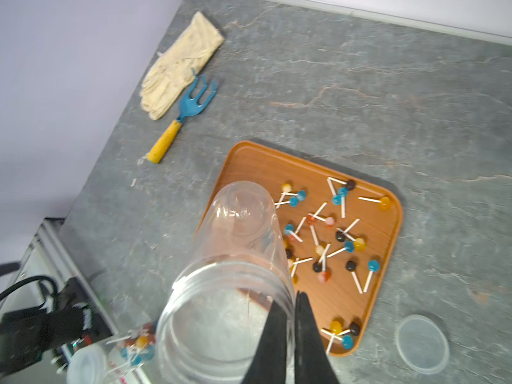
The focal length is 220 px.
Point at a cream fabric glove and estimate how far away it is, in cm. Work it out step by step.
Pixel: (169, 77)
Opposite edges: (142, 108), (212, 24)
Size in pixels = √((212 - 142)² + (108 - 24)²) = 109 px
Physical size ≈ 24.9 cm
Depth = focal length · physical size / size in pixels = 220 · 24.9 / 109 = 50.3 cm
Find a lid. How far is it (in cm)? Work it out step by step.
Pixel: (422, 345)
Opposite edges: (403, 359), (441, 330)
Size in pixels = √((441 - 403)² + (359 - 330)²) = 48 px
Physical size ≈ 5.6 cm
Depth = focal length · physical size / size in pixels = 220 · 5.6 / 48 = 25.7 cm
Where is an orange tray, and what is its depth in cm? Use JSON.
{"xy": [257, 163], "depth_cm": 39.6}
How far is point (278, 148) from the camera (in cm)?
39.2
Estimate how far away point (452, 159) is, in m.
0.296
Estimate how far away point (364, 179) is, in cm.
33.1
